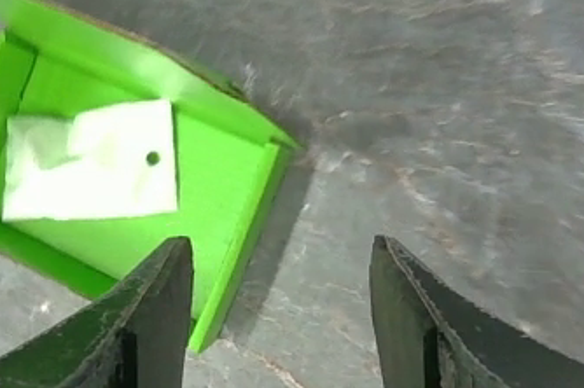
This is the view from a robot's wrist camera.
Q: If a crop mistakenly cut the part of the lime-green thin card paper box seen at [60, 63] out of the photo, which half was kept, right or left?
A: right
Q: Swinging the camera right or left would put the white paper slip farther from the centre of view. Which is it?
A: right
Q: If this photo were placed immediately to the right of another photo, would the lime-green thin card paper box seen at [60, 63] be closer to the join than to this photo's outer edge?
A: yes
